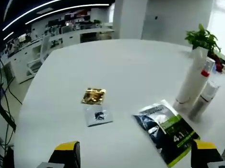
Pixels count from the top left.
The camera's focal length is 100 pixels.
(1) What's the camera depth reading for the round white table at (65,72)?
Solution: 43.5 centimeters
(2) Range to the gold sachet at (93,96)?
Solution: 29.7 centimeters
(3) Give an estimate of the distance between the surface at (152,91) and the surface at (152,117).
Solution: 10.8 centimeters
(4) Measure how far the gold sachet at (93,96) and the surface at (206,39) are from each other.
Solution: 109.1 centimeters
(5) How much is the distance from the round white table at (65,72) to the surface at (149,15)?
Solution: 347.4 centimeters
